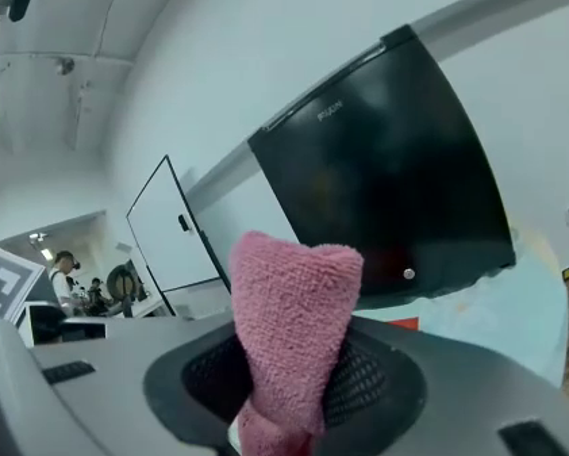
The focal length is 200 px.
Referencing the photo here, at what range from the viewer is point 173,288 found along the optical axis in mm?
1704

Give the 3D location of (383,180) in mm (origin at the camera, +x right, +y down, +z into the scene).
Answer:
(169, -79, 322)

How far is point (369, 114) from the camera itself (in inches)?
11.52

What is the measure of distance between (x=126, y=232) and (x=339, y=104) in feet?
10.043

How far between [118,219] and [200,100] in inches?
88.59

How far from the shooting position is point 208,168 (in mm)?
1217

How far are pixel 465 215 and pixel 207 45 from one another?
4.904ft

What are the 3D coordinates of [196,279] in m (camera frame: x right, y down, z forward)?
(-0.634, 0.380, 1.409)

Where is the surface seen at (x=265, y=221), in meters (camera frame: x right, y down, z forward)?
(-0.120, -0.042, 1.282)

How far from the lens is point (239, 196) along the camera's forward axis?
4.351 feet

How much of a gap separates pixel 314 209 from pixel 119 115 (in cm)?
259.1

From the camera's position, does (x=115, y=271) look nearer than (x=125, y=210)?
Yes

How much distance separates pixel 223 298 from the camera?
67.88 inches

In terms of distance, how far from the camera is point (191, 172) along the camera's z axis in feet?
4.317

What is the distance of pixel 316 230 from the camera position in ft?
1.393

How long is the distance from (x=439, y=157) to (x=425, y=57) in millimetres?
164

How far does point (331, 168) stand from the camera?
35.9 cm

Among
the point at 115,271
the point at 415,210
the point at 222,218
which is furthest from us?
the point at 222,218

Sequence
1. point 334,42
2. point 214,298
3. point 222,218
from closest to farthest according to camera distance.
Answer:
point 334,42 → point 222,218 → point 214,298

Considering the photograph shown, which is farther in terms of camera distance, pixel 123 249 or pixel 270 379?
pixel 123 249

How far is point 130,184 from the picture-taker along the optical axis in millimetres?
1925

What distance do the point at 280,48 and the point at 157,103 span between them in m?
1.157
